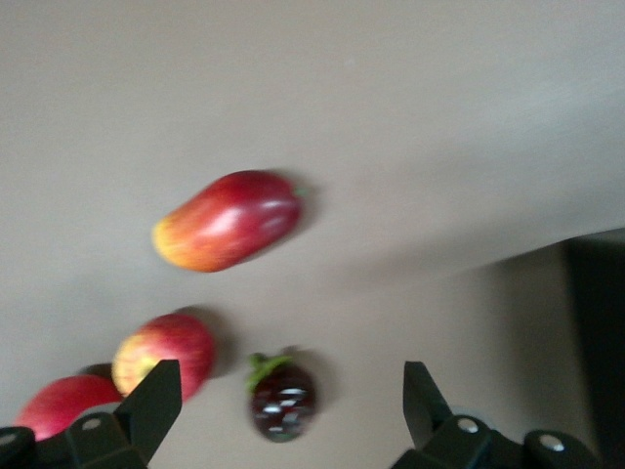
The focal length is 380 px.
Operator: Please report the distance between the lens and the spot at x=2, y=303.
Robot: Roughly 36.0 centimeters
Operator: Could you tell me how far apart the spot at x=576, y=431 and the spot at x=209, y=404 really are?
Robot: Roughly 32.2 centimeters
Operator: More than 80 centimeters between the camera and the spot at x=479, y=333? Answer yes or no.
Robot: No
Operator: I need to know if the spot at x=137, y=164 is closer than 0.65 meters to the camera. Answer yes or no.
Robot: Yes
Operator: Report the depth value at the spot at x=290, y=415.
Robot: Roughly 28.9 centimeters
